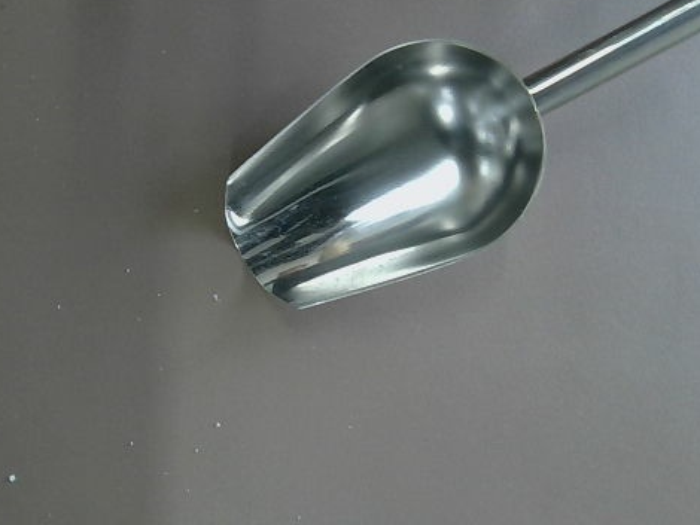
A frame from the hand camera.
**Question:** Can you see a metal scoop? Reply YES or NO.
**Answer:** YES

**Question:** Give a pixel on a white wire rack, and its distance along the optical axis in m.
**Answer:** I don't see the white wire rack anywhere in the frame.

